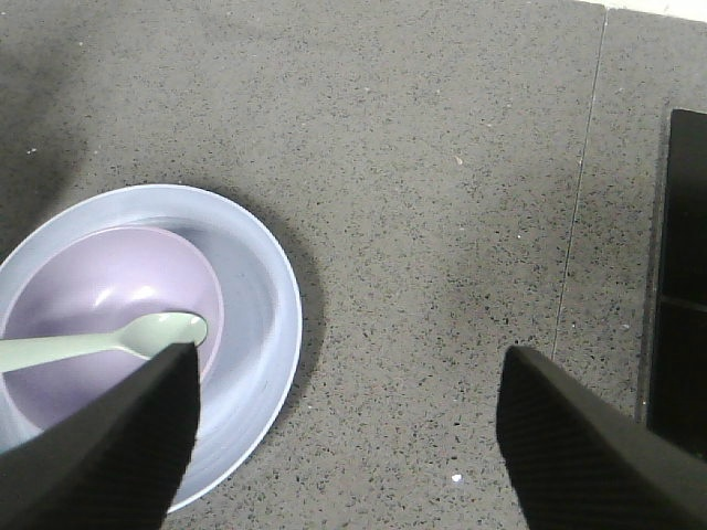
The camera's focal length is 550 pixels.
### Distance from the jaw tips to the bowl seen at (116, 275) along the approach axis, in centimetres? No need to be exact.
25

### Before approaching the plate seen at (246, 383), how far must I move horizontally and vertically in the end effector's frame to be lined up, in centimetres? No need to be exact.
7 left, 14 down

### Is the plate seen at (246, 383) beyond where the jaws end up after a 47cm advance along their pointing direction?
no

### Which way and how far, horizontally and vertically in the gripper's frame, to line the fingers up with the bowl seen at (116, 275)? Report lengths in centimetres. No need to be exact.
16 left, 8 down

